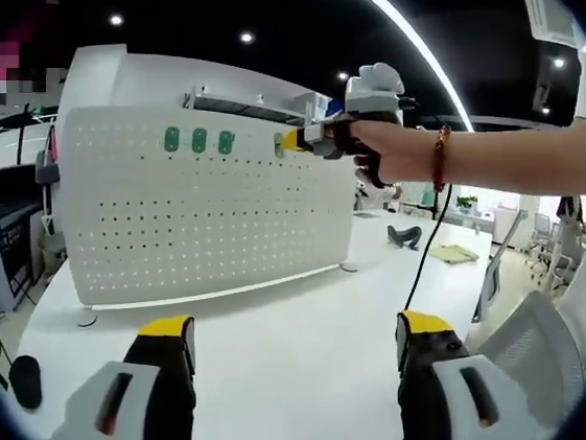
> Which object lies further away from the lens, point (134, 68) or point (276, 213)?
point (134, 68)
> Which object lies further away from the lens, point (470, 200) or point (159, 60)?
point (470, 200)
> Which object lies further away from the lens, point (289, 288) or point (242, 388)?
point (289, 288)
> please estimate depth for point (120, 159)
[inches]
10.8
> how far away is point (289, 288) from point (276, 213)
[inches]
7.1
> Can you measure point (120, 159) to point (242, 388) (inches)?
15.3
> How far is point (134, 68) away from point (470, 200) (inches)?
212.3
